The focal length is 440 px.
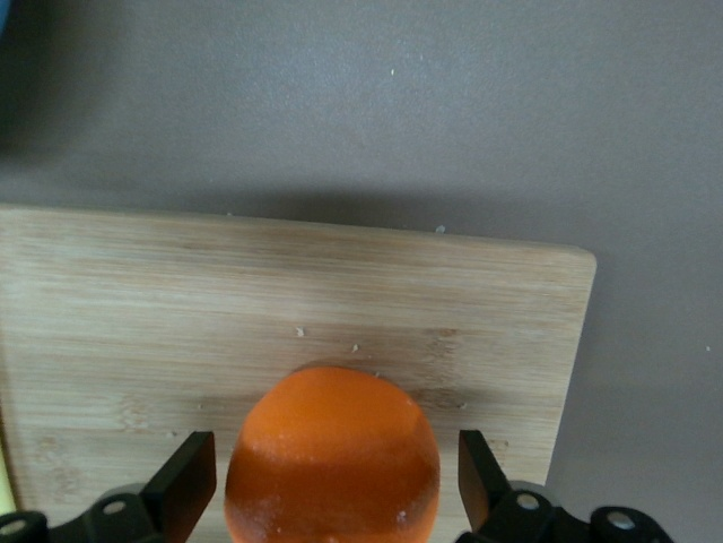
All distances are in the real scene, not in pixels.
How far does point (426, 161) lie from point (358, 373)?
0.085 metres

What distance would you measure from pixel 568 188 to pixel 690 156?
4.9cm

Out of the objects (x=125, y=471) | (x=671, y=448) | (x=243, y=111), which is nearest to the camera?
(x=243, y=111)

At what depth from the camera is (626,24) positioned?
15.8cm

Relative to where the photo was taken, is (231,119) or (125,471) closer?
(231,119)

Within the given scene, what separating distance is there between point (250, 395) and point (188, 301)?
0.149ft

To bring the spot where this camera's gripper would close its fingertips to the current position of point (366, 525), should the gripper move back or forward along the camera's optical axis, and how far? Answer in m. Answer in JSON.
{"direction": "back", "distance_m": 0.038}

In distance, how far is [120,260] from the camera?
0.161 m

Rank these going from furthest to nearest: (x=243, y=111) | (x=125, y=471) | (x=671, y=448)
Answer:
1. (x=671, y=448)
2. (x=125, y=471)
3. (x=243, y=111)

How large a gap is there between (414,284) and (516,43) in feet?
0.314

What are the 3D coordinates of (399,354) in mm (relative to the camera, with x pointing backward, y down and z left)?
(-175, 31, -14)

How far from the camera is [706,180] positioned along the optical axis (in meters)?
0.174

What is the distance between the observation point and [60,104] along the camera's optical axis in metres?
0.158

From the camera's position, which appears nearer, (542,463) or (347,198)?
(347,198)

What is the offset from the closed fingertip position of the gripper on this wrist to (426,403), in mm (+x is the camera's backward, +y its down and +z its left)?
(-18, -10, -36)

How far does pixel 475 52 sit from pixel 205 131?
10.4 centimetres

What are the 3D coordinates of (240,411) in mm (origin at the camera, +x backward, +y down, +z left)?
(-180, 55, 51)

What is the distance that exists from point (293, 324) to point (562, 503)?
0.161 metres

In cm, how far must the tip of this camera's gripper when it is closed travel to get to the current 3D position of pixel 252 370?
4.4

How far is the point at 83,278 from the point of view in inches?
6.39

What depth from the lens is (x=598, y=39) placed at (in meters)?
0.159

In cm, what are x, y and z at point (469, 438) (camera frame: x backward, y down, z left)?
(-14.1, 5.2, -3.4)

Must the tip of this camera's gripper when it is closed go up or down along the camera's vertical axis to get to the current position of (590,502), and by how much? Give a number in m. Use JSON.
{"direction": "down", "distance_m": 0.049}

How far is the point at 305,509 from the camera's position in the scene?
4.95 inches

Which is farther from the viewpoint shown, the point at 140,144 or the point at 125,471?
the point at 125,471

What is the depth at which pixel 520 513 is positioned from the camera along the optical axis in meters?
0.101

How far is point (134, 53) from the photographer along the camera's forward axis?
15.4 cm
